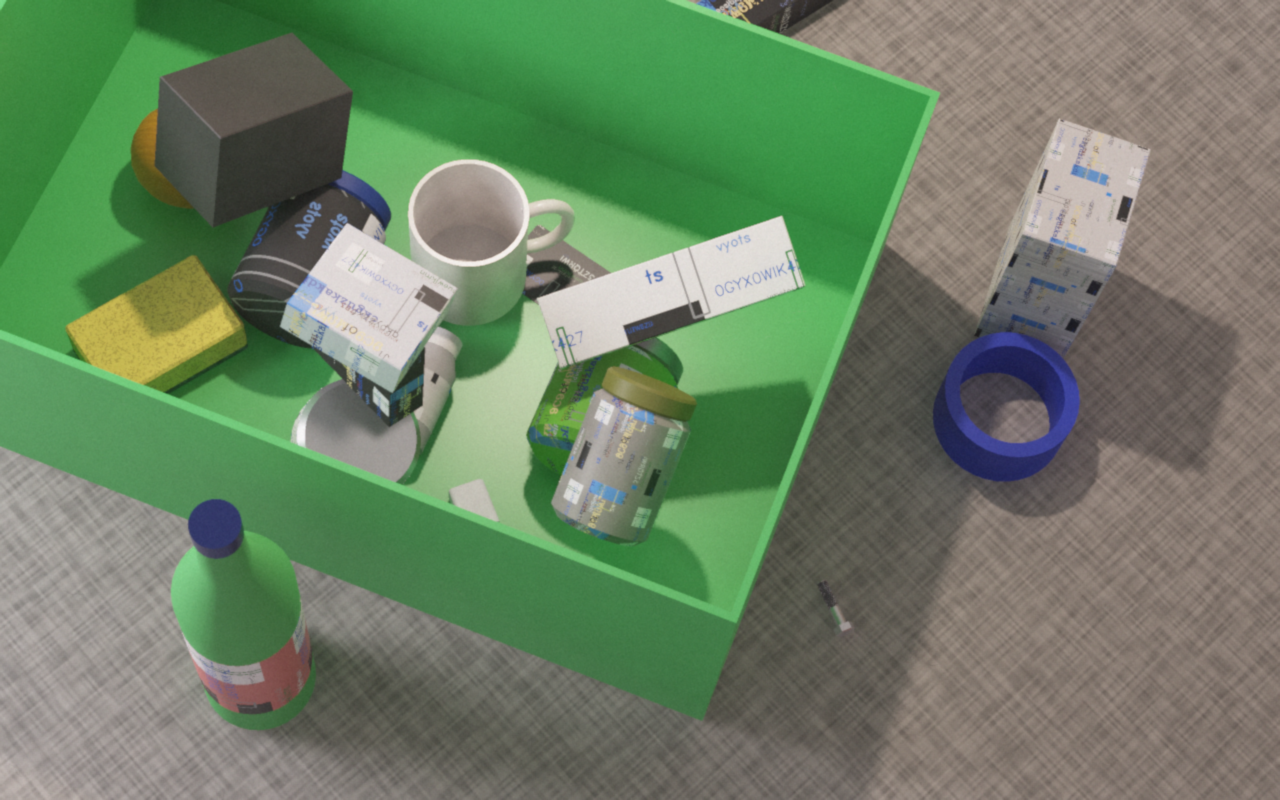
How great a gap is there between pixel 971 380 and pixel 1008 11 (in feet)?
1.070

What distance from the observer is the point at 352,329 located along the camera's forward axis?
4.754ft

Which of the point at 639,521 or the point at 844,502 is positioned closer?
the point at 639,521

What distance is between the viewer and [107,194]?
169.7 cm

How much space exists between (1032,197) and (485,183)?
1.271ft

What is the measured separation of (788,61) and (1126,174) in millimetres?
247

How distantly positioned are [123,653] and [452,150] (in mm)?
452

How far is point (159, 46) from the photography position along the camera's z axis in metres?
1.750

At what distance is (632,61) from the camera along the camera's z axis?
162.4 cm

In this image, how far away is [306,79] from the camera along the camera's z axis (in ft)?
5.108

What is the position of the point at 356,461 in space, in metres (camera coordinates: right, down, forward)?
(-0.191, 0.042, 1.542)

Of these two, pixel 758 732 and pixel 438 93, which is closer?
pixel 758 732

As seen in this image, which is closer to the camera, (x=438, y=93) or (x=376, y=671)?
(x=376, y=671)

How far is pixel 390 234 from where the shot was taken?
5.575 feet

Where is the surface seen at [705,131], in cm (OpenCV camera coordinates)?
(4.8, -19.6, 167.1)

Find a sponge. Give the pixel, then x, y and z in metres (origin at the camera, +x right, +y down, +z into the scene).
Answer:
(162, 329), at (-0.337, -0.050, 1.615)

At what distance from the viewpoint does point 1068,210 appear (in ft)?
5.117

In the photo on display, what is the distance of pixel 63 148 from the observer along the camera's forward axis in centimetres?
170.0
